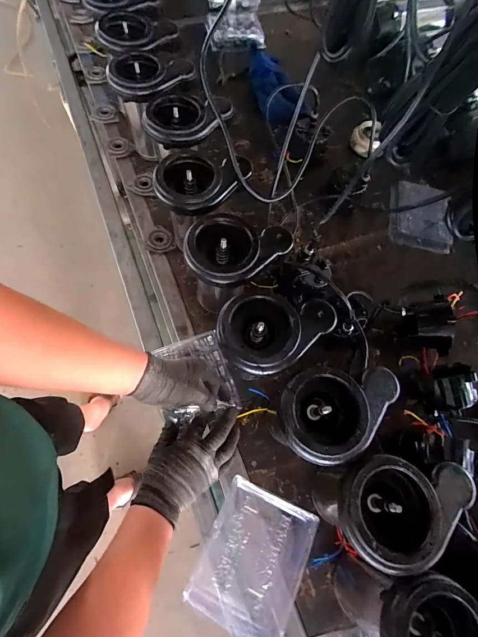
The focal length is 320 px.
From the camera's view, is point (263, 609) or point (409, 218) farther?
point (409, 218)

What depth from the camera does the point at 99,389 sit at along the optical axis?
0.405 meters

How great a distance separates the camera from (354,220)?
2.522ft

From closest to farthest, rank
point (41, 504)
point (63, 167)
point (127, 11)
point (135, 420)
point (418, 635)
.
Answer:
point (41, 504), point (418, 635), point (127, 11), point (135, 420), point (63, 167)

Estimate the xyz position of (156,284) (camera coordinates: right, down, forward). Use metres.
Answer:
(-0.172, -0.072, 0.672)

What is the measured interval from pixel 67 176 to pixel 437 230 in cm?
203.8

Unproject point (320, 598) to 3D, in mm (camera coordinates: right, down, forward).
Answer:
(123, 425, 488)

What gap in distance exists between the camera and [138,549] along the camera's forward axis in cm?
38.8

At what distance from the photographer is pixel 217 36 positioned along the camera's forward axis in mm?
966

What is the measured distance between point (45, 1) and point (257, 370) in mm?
1408

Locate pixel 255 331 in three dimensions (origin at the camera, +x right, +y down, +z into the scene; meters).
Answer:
(0.024, 0.018, 0.462)

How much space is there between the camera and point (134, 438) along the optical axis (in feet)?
4.191

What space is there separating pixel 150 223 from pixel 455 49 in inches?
23.90

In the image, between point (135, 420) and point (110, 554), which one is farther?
point (135, 420)

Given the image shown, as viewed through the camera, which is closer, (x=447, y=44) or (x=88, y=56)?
(x=447, y=44)

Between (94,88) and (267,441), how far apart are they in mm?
1004

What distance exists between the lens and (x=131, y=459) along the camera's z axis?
1.241 meters

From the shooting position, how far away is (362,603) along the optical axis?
17.50 inches

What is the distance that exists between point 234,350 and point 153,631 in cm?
126.7

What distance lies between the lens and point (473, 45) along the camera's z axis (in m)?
0.267

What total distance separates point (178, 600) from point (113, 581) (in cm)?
109.4

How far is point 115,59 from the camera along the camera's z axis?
66.0 cm

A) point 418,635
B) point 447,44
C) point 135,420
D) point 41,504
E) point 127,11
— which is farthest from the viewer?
point 135,420
